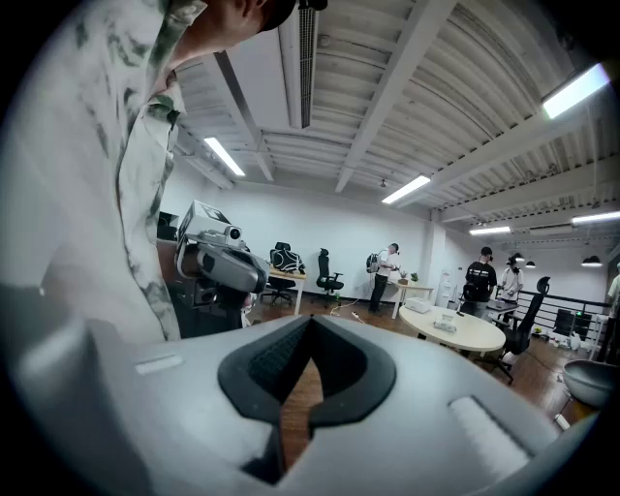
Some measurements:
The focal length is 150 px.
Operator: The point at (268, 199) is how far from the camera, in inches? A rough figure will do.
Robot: The depth is 142 inches.
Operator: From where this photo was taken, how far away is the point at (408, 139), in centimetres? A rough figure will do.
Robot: Depth: 165 centimetres.
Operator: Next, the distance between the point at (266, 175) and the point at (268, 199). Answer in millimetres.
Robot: ~604 millimetres
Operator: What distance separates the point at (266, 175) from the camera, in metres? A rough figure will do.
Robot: 3.24 metres from the camera.
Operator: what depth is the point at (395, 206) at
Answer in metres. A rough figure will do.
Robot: Roughly 3.61 metres.
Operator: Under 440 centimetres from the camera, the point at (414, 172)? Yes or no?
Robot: Yes
